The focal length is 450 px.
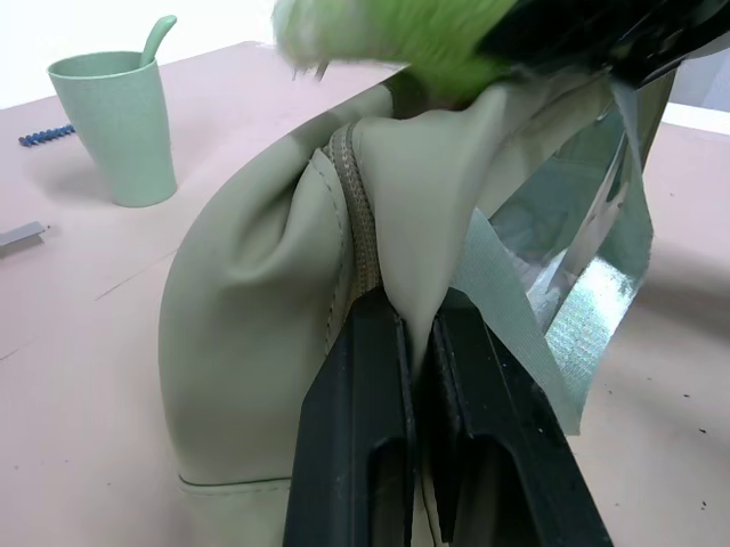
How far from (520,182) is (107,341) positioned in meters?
0.237

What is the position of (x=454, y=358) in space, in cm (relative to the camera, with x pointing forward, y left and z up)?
(6.6, -1.3, -1.2)

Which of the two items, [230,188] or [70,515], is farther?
[70,515]

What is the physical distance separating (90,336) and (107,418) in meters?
0.063

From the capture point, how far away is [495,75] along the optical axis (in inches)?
3.76

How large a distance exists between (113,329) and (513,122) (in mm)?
250

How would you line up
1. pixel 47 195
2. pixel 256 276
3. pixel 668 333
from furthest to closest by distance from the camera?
pixel 47 195, pixel 668 333, pixel 256 276

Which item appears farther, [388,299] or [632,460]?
[632,460]

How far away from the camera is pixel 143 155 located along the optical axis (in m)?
0.343

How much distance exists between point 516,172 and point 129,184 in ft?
1.056

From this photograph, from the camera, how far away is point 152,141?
344mm

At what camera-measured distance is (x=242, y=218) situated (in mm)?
94

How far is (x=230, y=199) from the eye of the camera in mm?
96

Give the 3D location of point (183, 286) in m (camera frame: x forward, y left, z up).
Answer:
(0.097, 0.039, -0.002)

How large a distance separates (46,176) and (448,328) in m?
0.455

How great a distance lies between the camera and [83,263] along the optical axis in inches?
12.08

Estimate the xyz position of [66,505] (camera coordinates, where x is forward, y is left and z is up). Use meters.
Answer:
(0.187, 0.126, -0.097)

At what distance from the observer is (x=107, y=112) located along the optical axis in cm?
31.1

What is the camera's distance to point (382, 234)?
86 mm

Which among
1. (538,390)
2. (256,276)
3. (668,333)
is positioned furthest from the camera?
(668,333)

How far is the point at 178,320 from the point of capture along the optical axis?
3.84 inches

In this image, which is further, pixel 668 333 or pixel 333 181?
pixel 668 333

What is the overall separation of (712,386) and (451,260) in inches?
9.78
